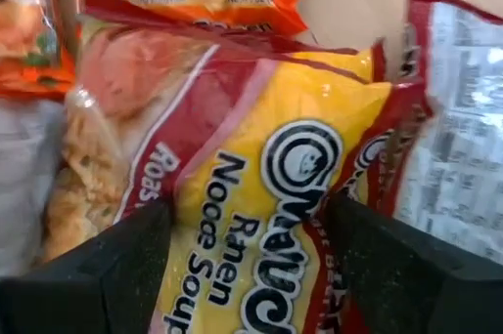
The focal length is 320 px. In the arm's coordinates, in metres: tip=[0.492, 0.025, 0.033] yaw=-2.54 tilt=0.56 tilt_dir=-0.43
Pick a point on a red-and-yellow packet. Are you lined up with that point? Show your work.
Red-and-yellow packet: at (253, 178)
Spot straight below the gripper: (254, 213)
Gap right in the image ≈ 0.003 m
Gap up in the image ≈ 0.011 m
Image right, in the arm's axes = (cos(yaw), sin(yaw)) = (cos(-2.54), sin(-2.54)) = (-0.824, -0.566)
Image up, in the arm's axes = (-sin(yaw), cos(yaw)) = (0.566, -0.824)
Move = gap right × image right + gap up × image up = 0.003 × (-0.824, -0.566) + 0.011 × (0.566, -0.824) = (0.004, -0.011) m
Target = tip + move = (0.492, 0.025) + (0.004, -0.011) = (0.496, 0.014) m
Length of the move = √(0.004² + (-0.011)²) = 0.012 m
Lined up (within 0.02 m)? 0.012 < 0.02, so yes
